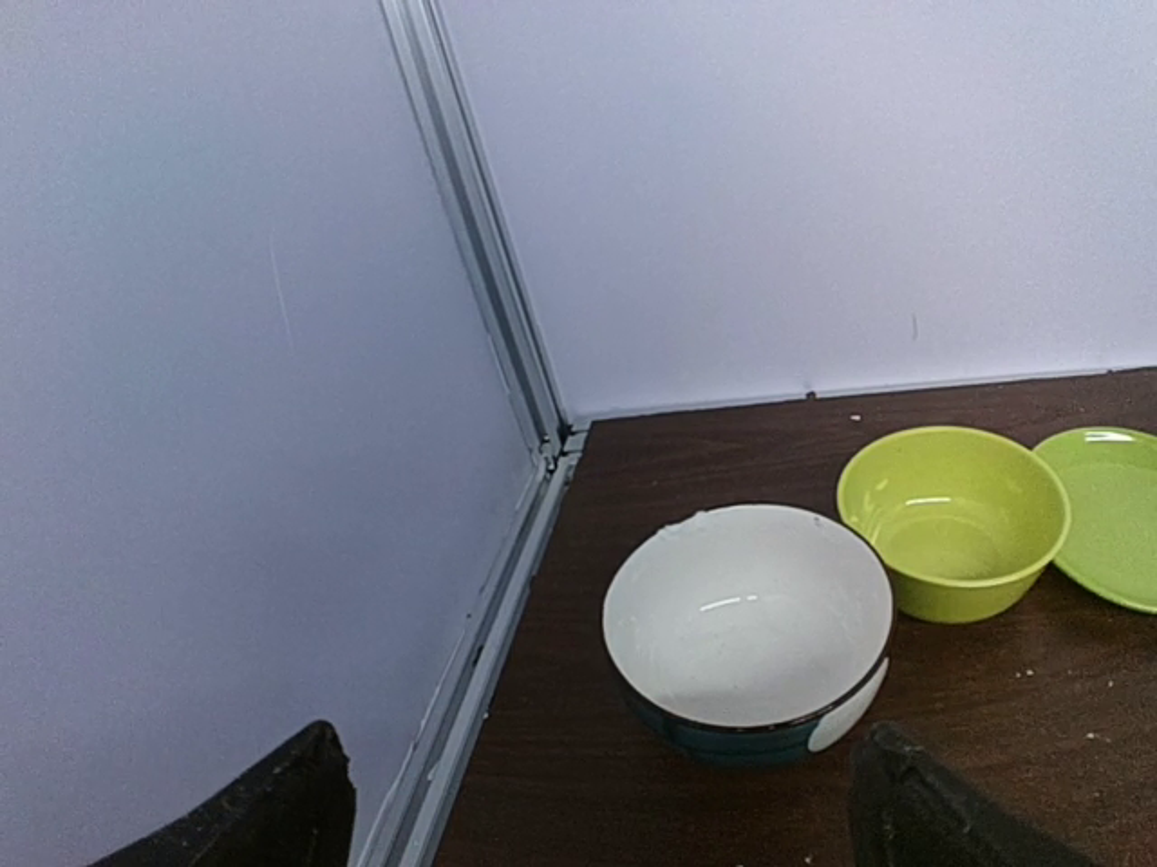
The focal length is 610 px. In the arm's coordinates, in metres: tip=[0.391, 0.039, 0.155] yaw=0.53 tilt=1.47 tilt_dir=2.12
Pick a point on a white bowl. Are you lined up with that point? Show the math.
White bowl: pixel (745, 624)
Going straight down, the gripper lands: below the picture
Gap right in the picture ≈ 0.040 m
Gap up in the picture ≈ 0.133 m
Picture right, in the arm's axes = (cos(yaw), sin(yaw)) = (cos(0.53), sin(0.53)) = (0.863, 0.506)
Picture up, in the arm's axes = (-sin(yaw), cos(yaw)) = (-0.506, 0.863)
Move = gap right × picture right + gap up × picture up = 0.040 × (0.863, 0.506) + 0.133 × (-0.506, 0.863) = (-0.033, 0.135) m
Target = tip + move = (0.391, 0.039) + (-0.033, 0.135) = (0.358, 0.174) m
Distance to move = √((-0.033)² + 0.135²) = 0.139 m
Lined up (within 0.02 m)? 0.139 ≥ 0.02, so no
